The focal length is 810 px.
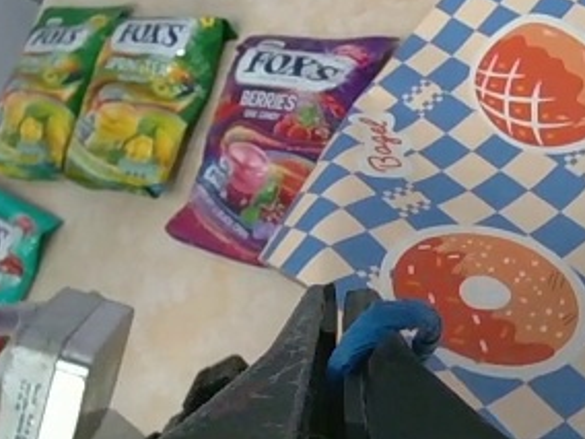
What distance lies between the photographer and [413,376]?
0.098 meters

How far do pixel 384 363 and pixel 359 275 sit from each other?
12.0cm

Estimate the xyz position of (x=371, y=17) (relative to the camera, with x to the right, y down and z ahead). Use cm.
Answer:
(5.3, -13.4, 53.2)

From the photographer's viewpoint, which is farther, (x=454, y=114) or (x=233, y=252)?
(x=233, y=252)

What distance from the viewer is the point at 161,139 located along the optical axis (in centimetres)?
59.7

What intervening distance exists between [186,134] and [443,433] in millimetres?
548

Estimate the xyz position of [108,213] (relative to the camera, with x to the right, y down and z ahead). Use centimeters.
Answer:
(-14.3, -0.5, 64.8)

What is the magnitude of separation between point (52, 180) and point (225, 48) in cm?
20.2

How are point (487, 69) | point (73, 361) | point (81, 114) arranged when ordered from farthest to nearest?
point (81, 114) → point (487, 69) → point (73, 361)

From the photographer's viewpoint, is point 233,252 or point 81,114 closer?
point 233,252

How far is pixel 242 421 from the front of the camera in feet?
0.279

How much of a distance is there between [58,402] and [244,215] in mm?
300

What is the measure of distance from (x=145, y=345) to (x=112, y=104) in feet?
0.634

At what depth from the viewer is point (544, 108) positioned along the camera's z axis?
0.757 feet

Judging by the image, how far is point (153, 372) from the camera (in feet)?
1.845

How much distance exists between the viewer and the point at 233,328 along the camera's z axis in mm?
528

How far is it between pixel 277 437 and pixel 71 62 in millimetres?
664

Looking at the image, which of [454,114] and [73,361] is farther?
[454,114]

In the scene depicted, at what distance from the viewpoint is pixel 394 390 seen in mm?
93

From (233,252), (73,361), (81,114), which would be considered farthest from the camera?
(81,114)

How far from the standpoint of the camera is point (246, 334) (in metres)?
0.519

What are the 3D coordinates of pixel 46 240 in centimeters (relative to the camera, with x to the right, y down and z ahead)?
(-20.2, 1.7, 68.9)

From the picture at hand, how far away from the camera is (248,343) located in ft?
1.692
